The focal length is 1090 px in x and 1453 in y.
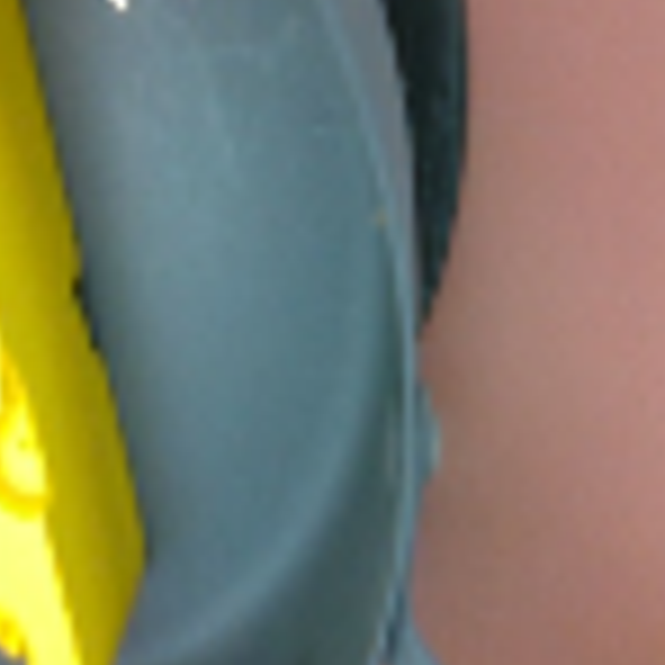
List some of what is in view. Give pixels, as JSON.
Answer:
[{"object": "grey frying pan", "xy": [265, 256]}]

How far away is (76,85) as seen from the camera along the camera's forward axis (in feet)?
0.671

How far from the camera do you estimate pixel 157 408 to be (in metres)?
0.216

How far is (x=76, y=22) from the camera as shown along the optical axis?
0.201 m

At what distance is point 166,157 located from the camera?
0.205 metres

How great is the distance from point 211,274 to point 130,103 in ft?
0.092

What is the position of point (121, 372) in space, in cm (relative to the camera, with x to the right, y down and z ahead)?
(-4.2, 0.6, 21.6)

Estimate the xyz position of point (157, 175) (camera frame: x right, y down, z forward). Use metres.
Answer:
(-0.033, -0.022, 0.206)

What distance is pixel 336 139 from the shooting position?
19.1 cm

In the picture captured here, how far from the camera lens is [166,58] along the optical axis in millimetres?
201

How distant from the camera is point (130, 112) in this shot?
20.5 cm

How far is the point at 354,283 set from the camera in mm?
195
